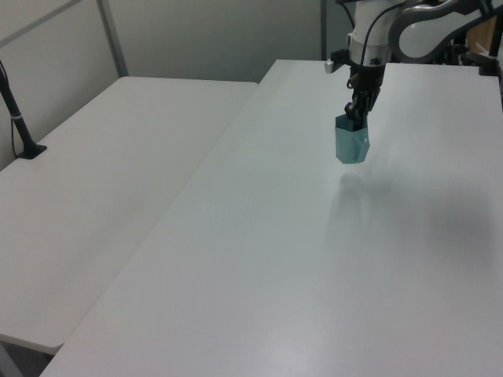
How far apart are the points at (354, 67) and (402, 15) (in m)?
0.179
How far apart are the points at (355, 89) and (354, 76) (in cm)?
2.9
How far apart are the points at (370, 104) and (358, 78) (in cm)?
9.7
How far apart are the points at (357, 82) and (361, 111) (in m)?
0.082
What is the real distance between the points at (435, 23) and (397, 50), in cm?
7.9
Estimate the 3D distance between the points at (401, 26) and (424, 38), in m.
0.049
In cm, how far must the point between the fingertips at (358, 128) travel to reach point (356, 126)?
1.9
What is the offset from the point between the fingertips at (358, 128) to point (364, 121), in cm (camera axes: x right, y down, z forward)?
0.9, -1.5, -1.7
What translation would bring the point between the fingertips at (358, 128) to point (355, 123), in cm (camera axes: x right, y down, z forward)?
-1.3, -0.9, -2.2
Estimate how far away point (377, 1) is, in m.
0.939
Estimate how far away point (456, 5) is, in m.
0.839
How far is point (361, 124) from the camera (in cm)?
115.9
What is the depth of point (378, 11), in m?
0.949
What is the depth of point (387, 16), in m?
0.957
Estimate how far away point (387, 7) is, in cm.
94.5
